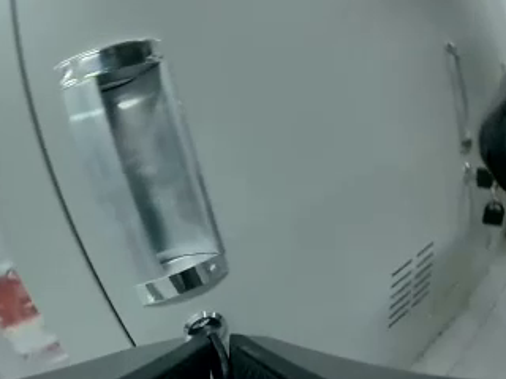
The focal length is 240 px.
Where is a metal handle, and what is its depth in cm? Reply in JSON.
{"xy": [128, 127], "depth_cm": 9.9}
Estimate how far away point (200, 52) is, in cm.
10.0
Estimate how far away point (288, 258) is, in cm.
12.8
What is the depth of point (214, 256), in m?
0.117
